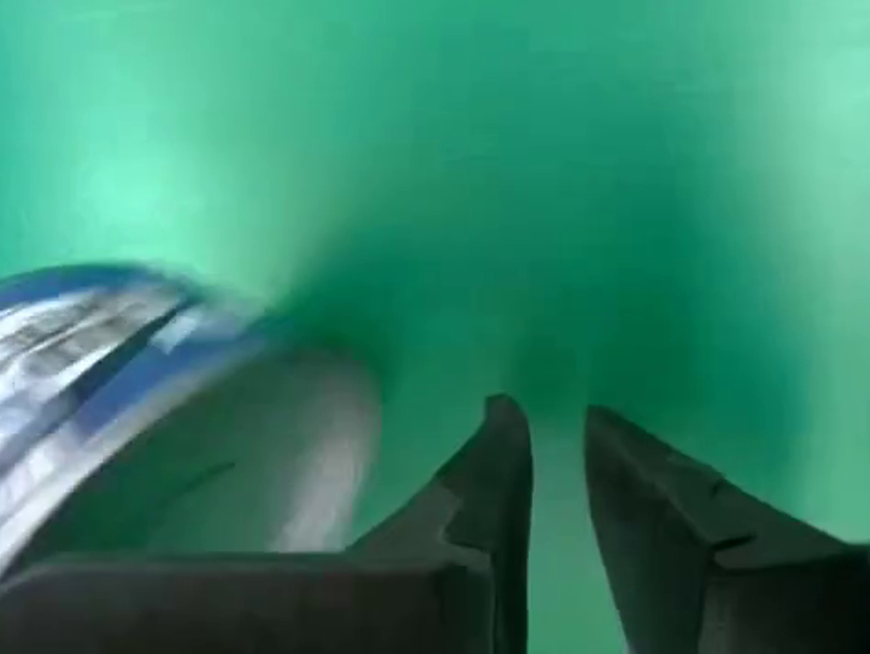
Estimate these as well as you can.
(1) Please give the horizontal and the vertical move that line up the jaws with the blue-sided can near [78, 397]. A rough figure will do.
Solution: Left 6 cm, then up 2 cm
